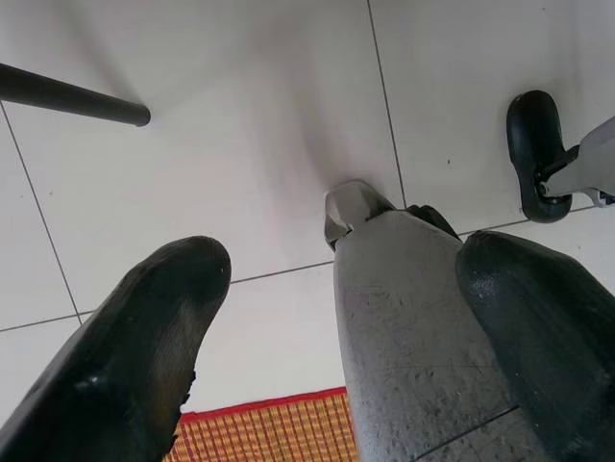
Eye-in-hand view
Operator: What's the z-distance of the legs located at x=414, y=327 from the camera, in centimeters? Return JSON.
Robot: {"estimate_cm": 11.3}
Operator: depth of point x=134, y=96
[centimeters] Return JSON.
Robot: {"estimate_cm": 56.9}
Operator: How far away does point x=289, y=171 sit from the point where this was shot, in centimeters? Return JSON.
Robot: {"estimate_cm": 58.6}
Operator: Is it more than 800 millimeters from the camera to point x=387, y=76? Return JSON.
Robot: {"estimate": false}
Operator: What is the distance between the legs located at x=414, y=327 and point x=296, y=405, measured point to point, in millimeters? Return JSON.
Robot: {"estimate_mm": 642}
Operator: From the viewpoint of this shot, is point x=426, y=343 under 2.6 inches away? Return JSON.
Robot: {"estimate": false}
